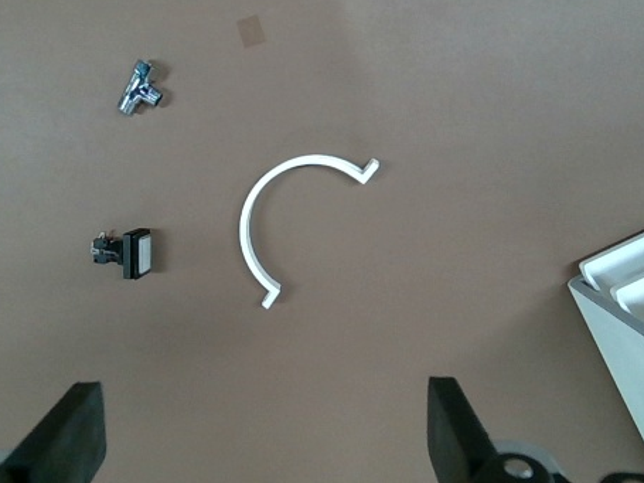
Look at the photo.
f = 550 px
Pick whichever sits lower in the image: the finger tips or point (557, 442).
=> Point (557, 442) is lower in the image.
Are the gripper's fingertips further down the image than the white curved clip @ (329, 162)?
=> Yes.
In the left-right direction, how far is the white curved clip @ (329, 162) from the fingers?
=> 3.7 centimeters to the right or so.
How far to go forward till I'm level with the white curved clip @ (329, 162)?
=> Something like 42.7 centimeters.
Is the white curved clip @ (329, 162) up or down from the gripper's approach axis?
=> It's up.
